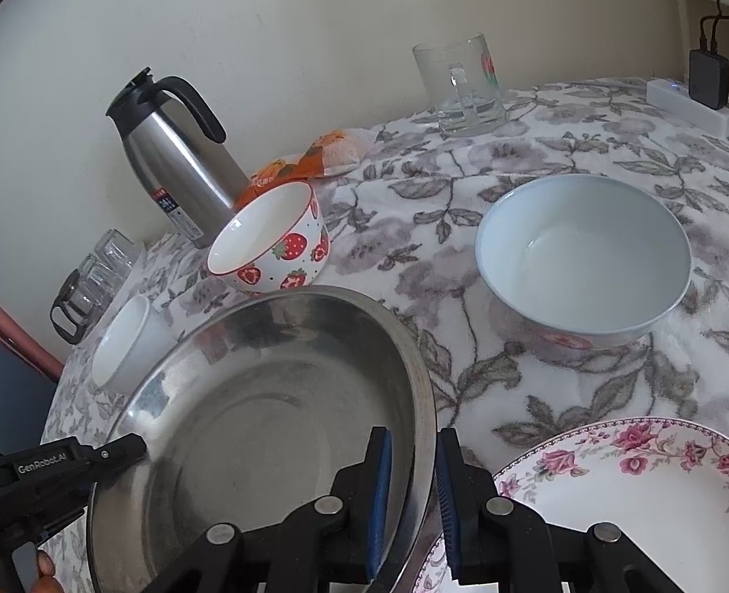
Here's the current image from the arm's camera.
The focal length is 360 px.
### Tell me if the steel thermos jug at column 177, row 150 is beyond 97 cm from the camera.
Nope.

### I want to know how far the large steel basin at column 264, row 428 is from the camera.
Somewhere near 18.9 cm.

### Where along the depth axis is the spot at column 203, row 309, counting from the camera?
Its depth is about 36.9 cm.

### Depth-wise, which is further back, the pale round bowl at column 581, row 260 or the spot at column 340, row 107?
The spot at column 340, row 107, I'd say.

